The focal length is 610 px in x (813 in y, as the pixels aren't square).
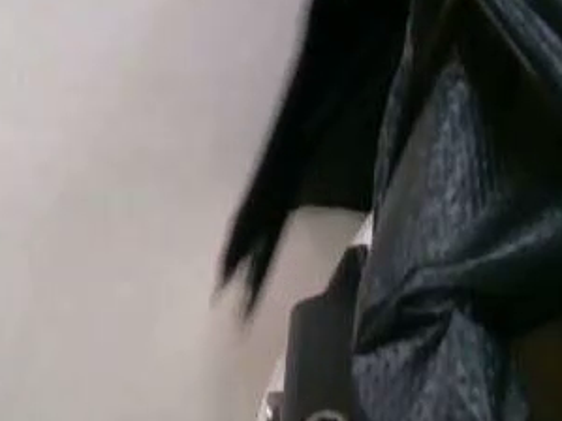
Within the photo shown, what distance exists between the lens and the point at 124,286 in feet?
1.061

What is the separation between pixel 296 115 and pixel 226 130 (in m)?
0.077

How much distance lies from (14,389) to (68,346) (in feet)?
0.133

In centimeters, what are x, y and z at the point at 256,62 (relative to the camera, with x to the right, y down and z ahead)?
(-1.0, -4.9, 28.0)

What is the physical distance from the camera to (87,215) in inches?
11.83

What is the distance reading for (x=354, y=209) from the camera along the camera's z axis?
32.0cm

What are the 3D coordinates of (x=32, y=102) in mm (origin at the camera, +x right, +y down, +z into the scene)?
(-107, -34, 274)

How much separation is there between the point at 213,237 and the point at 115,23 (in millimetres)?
95

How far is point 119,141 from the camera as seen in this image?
0.286 meters

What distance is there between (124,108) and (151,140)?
0.63 inches

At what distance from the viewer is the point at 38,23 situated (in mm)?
261

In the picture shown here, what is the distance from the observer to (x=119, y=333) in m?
0.337

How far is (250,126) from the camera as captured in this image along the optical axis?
0.294 metres

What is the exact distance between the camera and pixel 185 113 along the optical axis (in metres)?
0.285

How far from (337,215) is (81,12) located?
0.457ft

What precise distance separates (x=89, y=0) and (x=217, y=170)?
8.0cm

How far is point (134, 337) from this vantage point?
34.0 centimetres

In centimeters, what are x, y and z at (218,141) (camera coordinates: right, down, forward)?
(-2.9, -2.4, 29.4)
